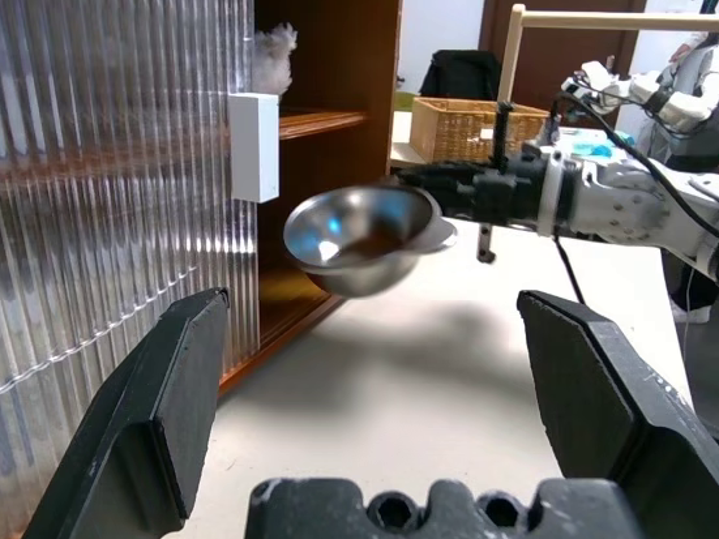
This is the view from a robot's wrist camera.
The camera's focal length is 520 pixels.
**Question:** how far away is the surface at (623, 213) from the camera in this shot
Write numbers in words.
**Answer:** fourteen inches

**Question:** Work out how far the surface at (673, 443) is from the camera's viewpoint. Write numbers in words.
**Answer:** three inches

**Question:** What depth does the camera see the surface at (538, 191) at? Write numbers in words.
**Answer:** fifteen inches

